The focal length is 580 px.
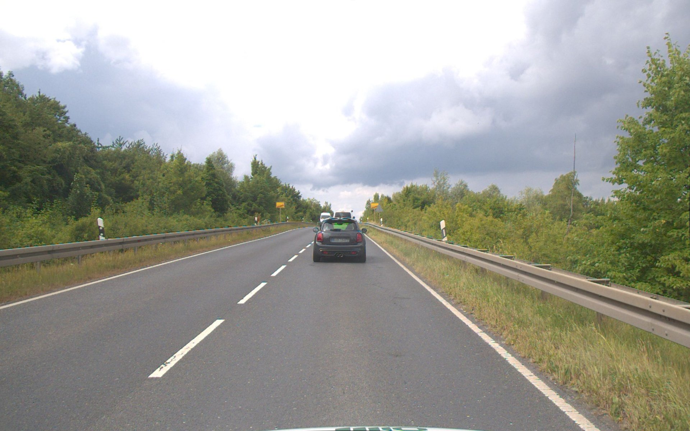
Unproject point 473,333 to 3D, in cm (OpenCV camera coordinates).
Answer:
(160, 150, 752)

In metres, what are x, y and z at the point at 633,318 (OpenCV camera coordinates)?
(2.71, 0.98, 5.58)

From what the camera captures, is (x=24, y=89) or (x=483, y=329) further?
(x=24, y=89)

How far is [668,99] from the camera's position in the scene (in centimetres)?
985

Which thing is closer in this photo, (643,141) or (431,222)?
(643,141)

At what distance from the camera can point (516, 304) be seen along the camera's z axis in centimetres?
856

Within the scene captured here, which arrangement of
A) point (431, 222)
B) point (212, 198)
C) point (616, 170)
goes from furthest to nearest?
point (212, 198)
point (431, 222)
point (616, 170)

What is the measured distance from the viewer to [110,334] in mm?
7392

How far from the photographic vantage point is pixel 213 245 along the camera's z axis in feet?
85.3

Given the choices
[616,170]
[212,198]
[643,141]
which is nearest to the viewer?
[643,141]

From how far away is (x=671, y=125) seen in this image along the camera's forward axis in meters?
9.52

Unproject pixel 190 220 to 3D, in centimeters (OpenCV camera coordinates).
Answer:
(-952, 47, 3454)

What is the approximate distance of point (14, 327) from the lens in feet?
25.5

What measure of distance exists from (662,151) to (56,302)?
406 inches

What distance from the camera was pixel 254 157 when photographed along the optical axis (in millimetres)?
79460

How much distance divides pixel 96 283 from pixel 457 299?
7693 mm

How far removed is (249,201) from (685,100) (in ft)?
216

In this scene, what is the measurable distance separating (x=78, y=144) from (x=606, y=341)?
51.1m

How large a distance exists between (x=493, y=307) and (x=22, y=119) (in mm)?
41514

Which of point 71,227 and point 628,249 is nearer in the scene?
point 628,249

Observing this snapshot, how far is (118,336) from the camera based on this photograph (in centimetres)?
725

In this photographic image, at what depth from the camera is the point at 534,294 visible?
9.21 m

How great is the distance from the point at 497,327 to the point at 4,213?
12210 mm
